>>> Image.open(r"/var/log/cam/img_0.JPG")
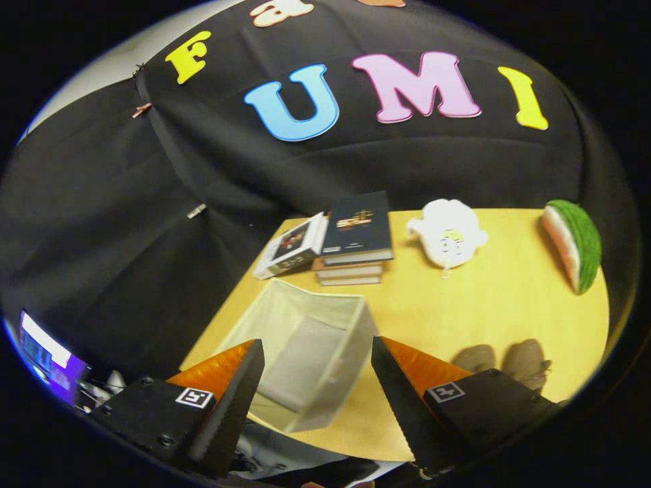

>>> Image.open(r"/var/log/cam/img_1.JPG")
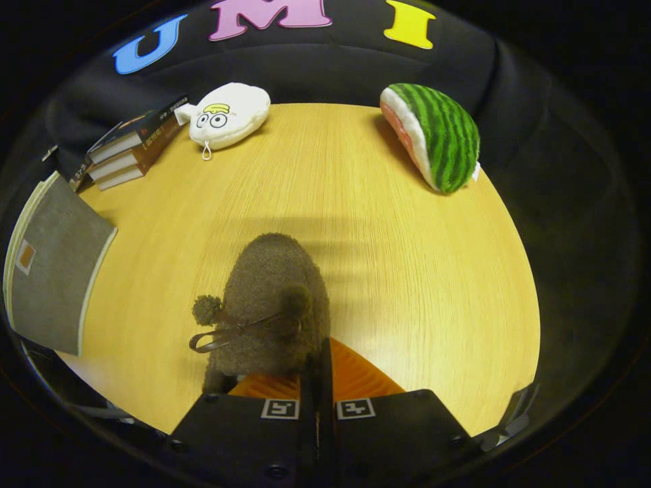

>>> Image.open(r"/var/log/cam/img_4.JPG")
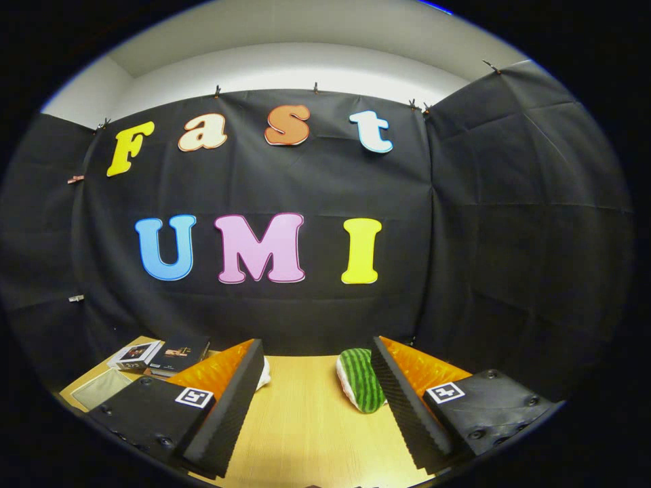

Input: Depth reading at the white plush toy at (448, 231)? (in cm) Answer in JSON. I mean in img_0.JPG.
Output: {"value_cm": 44.7}
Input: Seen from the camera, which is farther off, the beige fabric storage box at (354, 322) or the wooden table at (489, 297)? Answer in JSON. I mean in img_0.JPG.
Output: {"value": "wooden table"}
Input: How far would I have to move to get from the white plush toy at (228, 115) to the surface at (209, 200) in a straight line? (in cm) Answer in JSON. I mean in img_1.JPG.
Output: {"value_cm": 18.4}
